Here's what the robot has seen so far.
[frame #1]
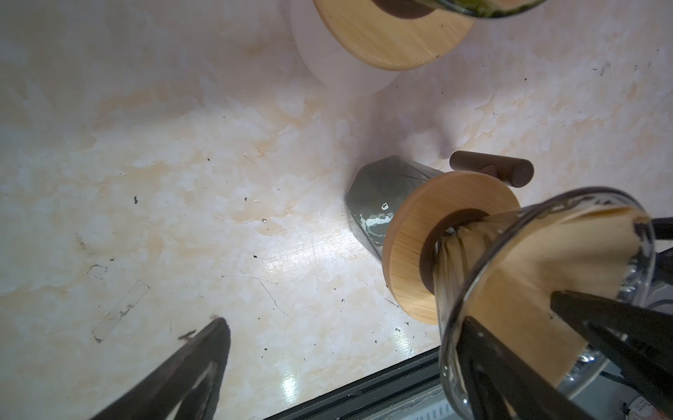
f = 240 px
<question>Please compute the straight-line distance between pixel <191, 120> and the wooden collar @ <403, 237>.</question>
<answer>As the crow flies, pixel <191, 120> to the wooden collar @ <403, 237> is 18.5 centimeters.</answer>
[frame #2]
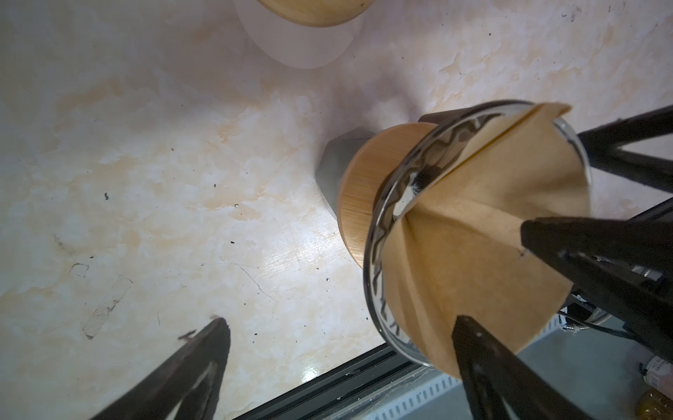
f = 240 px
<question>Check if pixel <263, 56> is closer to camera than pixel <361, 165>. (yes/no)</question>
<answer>No.</answer>
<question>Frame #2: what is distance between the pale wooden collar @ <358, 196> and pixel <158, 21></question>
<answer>The real-world distance between the pale wooden collar @ <358, 196> and pixel <158, 21> is approximately 20.3 centimeters.</answer>
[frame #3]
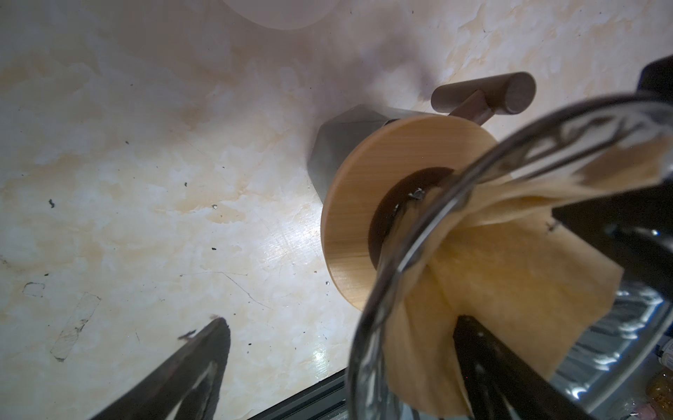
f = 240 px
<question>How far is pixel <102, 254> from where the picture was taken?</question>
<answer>The camera sees pixel <102, 254> at a depth of 18.1 centimeters.</answer>
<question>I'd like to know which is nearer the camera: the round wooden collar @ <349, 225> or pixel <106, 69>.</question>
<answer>When the round wooden collar @ <349, 225> and pixel <106, 69> are compared by distance to the camera, the closer is the round wooden collar @ <349, 225>.</answer>
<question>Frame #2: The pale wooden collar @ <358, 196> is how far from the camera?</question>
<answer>From where the picture was taken, the pale wooden collar @ <358, 196> is about 14.0 centimeters away.</answer>
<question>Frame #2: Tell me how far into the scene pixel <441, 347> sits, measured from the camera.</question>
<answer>Along the camera's viewing axis, pixel <441, 347> is 10.9 centimeters out.</answer>
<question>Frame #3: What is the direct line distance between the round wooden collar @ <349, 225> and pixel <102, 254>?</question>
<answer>Going straight from the round wooden collar @ <349, 225> to pixel <102, 254> covers 20.6 centimeters.</answer>
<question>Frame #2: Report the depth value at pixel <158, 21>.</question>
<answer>The distance between the lens and pixel <158, 21> is 18.2 centimeters.</answer>
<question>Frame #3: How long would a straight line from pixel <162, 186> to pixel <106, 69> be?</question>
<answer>In the real scene, pixel <162, 186> and pixel <106, 69> are separated by 7.5 centimeters, point to point.</answer>
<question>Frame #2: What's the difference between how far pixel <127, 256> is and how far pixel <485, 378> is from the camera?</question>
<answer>From the camera, pixel <127, 256> is more distant than pixel <485, 378> by 13.5 centimeters.</answer>
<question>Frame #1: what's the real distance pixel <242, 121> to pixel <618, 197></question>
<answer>The actual distance between pixel <242, 121> and pixel <618, 197> is close to 22.4 centimeters.</answer>
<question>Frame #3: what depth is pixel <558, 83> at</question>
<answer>The z-distance from the camera to pixel <558, 83> is 23.2 centimeters.</answer>
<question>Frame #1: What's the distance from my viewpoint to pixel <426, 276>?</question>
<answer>Along the camera's viewing axis, pixel <426, 276> is 14.9 centimeters out.</answer>
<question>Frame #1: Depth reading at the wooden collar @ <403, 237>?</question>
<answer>Looking through the camera, the wooden collar @ <403, 237> is about 13.9 centimeters away.</answer>
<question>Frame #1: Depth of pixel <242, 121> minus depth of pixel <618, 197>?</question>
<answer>From the camera, pixel <242, 121> is more distant than pixel <618, 197> by 11.8 centimeters.</answer>
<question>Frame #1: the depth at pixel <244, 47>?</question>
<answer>From the lens, pixel <244, 47> is about 18.7 centimeters away.</answer>
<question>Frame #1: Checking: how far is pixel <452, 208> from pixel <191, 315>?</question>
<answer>The segment joining pixel <452, 208> and pixel <191, 315> has a length of 25.4 centimeters.</answer>
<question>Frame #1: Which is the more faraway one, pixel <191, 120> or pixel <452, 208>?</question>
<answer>Of pixel <191, 120> and pixel <452, 208>, the more distant from the viewpoint is pixel <191, 120>.</answer>
